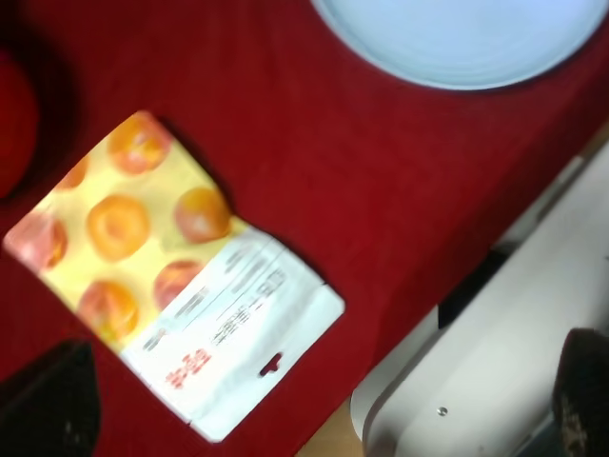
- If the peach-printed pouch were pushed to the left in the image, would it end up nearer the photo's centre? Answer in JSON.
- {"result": "no"}
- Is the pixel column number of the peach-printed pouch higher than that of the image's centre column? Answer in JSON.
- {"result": "no"}
